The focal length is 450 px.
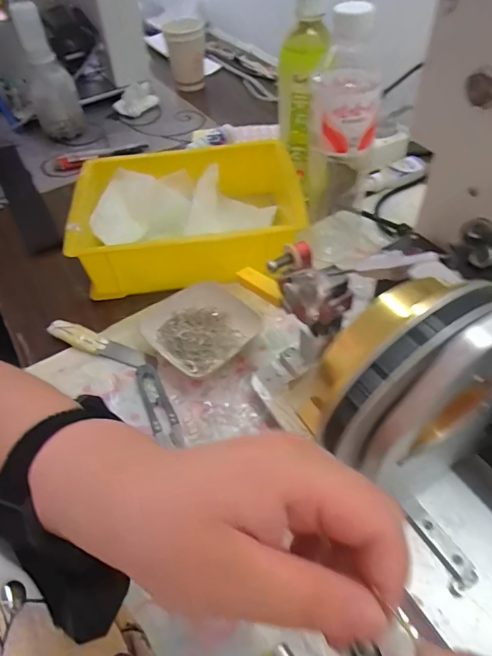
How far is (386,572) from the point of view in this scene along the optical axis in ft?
0.471

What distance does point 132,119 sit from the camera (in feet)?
2.480

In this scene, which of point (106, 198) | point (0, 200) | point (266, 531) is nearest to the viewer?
point (266, 531)

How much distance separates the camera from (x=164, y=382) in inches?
16.65

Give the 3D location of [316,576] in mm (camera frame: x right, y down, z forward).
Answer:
(23, 81, 148)

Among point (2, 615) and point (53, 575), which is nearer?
point (2, 615)

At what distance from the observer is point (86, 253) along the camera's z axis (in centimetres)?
44.0

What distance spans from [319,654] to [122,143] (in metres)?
0.699

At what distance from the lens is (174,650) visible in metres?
0.292

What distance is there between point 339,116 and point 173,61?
1.756 feet

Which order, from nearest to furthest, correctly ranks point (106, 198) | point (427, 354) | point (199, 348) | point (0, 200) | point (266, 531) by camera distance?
point (266, 531), point (427, 354), point (199, 348), point (106, 198), point (0, 200)

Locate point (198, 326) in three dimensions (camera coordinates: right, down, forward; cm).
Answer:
(-4.7, -0.2, 45.0)

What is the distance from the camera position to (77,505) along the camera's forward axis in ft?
0.650

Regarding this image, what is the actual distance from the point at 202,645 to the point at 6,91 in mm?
810

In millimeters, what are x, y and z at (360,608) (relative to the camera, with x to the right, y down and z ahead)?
(36, 90, 145)

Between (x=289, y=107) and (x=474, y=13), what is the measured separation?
282 mm

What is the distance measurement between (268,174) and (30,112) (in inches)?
17.57

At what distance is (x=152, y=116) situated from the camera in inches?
29.79

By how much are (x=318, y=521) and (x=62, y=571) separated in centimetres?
14.9

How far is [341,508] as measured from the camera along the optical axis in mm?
149

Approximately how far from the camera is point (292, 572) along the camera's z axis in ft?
0.480

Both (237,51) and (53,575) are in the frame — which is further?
(237,51)

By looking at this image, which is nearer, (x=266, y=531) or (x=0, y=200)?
(x=266, y=531)
